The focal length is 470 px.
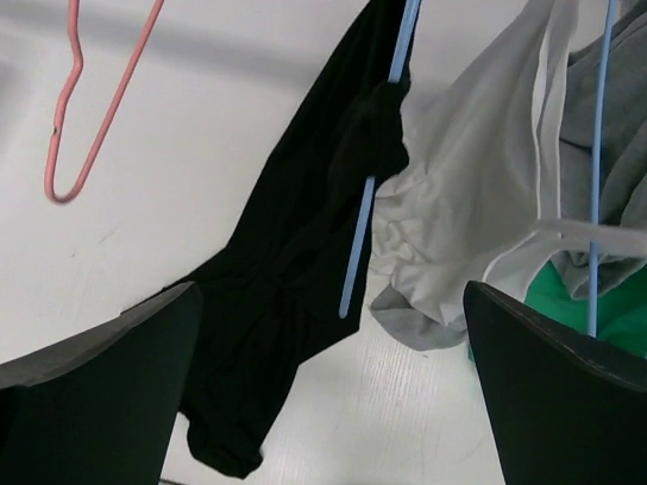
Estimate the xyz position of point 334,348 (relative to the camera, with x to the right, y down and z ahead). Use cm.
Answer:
(1.3, 11.7, 51.2)

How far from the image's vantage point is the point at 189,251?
536 mm

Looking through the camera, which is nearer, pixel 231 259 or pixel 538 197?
pixel 538 197

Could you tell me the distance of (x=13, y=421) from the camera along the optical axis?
0.217 ft

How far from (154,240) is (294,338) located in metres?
0.198

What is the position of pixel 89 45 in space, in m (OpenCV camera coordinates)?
(-0.300, -0.253, 0.595)

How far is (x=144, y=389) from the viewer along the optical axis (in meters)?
0.109

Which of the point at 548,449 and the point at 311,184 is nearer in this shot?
the point at 548,449

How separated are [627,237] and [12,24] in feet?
2.382

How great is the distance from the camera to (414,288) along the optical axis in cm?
48.8

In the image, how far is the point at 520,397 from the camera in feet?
0.347

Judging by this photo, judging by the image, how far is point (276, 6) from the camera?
0.611m

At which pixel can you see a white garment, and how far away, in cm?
(476, 184), 47.9 cm

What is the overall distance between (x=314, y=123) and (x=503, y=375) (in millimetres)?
416

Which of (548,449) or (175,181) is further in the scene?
(175,181)

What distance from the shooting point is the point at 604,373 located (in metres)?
0.075

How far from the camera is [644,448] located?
6.2cm

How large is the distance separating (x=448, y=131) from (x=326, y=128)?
129 mm

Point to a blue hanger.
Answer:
[359,245]
